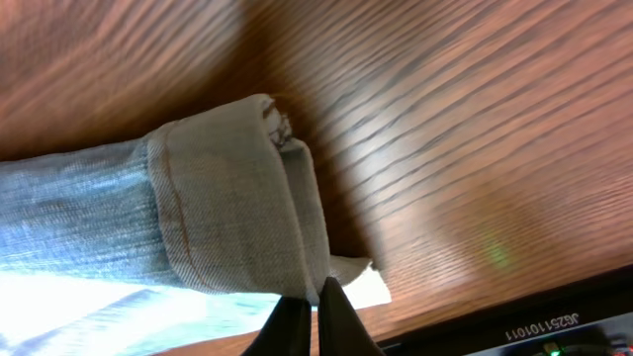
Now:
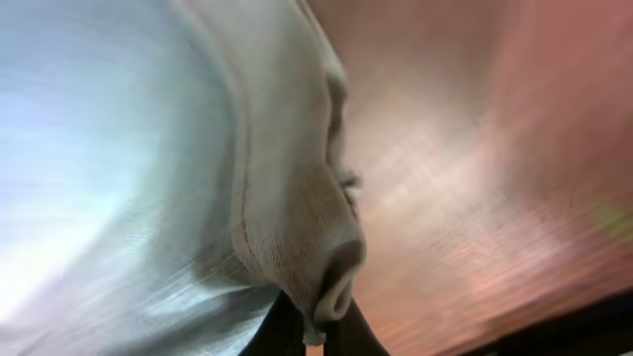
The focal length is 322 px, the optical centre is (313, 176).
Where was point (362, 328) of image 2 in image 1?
on the gripper
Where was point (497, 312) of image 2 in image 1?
[403, 315]
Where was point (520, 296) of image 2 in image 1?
[422, 305]
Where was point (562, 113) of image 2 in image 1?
[468, 191]
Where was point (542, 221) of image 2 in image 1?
[444, 257]
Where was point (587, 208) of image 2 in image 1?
[475, 252]
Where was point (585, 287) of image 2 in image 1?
[466, 301]
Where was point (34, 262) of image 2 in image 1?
out of view
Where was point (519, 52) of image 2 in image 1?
[446, 150]
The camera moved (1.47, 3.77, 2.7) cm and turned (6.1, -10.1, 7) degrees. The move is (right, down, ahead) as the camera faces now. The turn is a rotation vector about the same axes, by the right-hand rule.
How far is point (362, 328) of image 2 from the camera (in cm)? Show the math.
Match in image 1: it moves with the camera, so can't triangulate
Depth ~ 6.2 cm
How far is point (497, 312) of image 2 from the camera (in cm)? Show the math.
Match in image 1: (403, 315)
Lens distortion: small
Without the rotation = (403, 315) rotated by (-6.1, 10.1, -7) degrees = (496, 353)
Parallax in y = 353 - 312 = 41 px
Pixels from centre = 353 - 176 = 177 px
Depth = (focal length * move down - pixels from centre * move ahead) / parallax = (322 * 3.77 - 177 * 2.7) / 41 = (1213.94 - 477.9) / 41 = 736.04 / 41 = 18.0 cm
